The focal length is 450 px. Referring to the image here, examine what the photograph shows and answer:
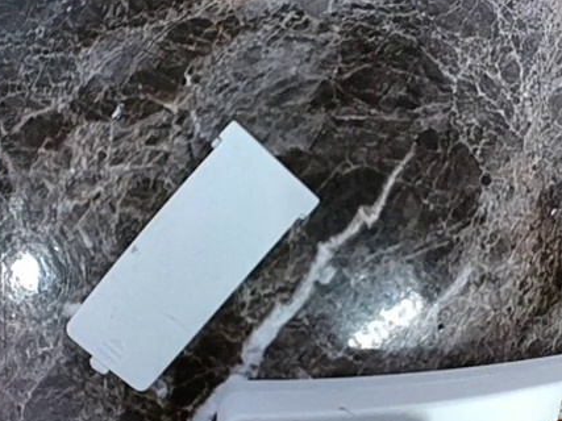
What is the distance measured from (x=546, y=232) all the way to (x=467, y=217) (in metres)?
0.03

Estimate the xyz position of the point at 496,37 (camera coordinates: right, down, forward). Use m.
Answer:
(0.061, -0.050, 0.112)

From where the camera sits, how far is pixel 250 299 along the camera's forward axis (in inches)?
4.07

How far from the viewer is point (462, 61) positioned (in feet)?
0.36

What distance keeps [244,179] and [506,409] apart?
85 mm

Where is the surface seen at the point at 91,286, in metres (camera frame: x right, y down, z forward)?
(-0.044, 0.017, 0.097)

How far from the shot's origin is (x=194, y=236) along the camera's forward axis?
0.10 meters

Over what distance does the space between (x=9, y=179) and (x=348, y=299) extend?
0.281 feet

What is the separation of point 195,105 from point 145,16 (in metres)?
0.03

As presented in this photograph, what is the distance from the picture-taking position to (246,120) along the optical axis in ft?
0.33

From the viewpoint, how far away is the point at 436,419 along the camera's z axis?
0.301 ft

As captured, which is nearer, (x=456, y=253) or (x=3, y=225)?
(x=3, y=225)

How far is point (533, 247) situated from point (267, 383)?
0.08 metres

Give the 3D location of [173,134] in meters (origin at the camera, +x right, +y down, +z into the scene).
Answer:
(-0.024, -0.017, 0.098)

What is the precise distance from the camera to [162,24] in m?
0.10

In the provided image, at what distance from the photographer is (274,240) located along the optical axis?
0.10 m

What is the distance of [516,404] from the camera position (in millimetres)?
95

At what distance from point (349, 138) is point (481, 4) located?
0.06 m

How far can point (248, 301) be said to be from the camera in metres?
0.10

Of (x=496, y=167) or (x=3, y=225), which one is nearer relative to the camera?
(x=3, y=225)
